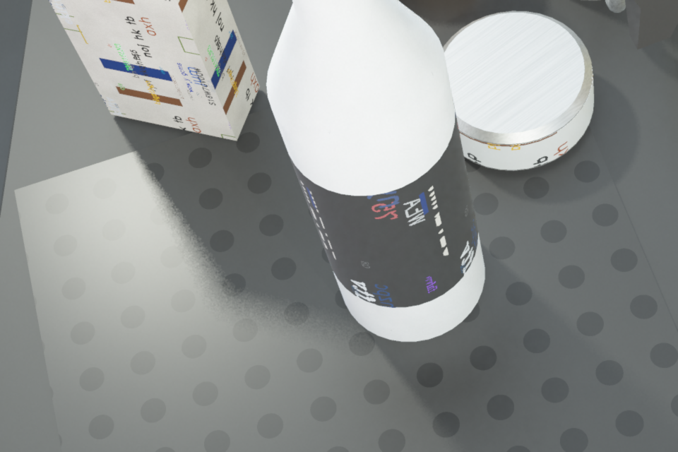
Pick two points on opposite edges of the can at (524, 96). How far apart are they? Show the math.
Actual span ≈ 8.7 cm
Edges: (508, 11), (538, 166)
Span in the image = √((538 − 508)² + (166 − 11)²) = 158 px
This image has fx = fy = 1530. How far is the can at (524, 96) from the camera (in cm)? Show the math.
Depth = focal length × actual span / span in the image = 1530 × 8.7 / 158 = 84.2 cm
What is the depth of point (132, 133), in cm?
87.6
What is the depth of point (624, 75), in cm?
83.9
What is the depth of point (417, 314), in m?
0.755
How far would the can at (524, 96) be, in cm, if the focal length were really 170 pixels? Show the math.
Depth = focal length × actual span / span in the image = 170 × 8.7 / 158 = 9.4 cm
